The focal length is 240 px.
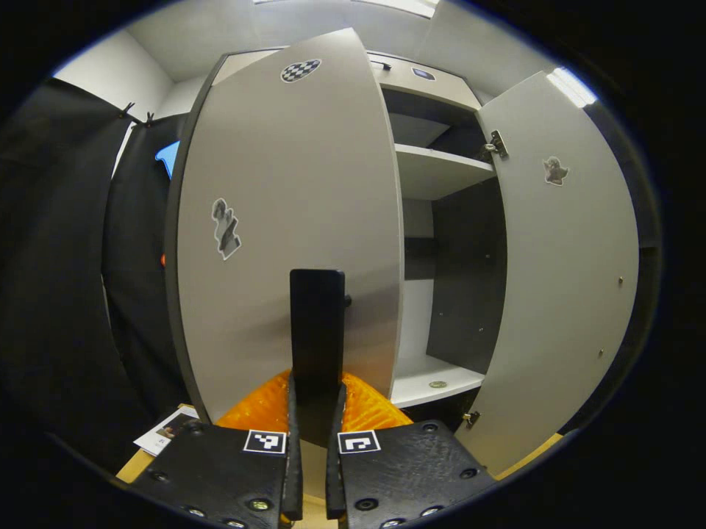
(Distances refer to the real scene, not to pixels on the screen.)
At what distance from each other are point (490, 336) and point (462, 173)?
0.311 m

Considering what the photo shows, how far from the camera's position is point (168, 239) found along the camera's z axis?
0.601 feet

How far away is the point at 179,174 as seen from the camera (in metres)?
0.181

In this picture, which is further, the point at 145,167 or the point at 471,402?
the point at 145,167

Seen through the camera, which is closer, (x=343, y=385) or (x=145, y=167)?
(x=343, y=385)

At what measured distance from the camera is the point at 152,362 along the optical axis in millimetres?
520

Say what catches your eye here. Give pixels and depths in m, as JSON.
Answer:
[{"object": "bar handle", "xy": [317, 330], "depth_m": 0.116}]

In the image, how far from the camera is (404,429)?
6.3 cm

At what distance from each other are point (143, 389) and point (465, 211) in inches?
46.80

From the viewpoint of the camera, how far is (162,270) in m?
0.552

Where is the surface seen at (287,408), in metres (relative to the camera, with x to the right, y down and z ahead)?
(-0.027, 0.075, 0.085)

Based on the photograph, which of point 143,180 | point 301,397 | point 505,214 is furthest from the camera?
point 143,180

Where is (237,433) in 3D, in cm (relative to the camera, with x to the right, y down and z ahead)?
(-3.6, 6.6, 5.3)

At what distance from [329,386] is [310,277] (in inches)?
2.74

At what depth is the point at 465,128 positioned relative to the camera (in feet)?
1.134

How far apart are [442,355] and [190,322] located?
0.512 meters

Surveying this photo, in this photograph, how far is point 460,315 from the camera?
43.8 centimetres

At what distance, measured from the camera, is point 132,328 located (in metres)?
0.501
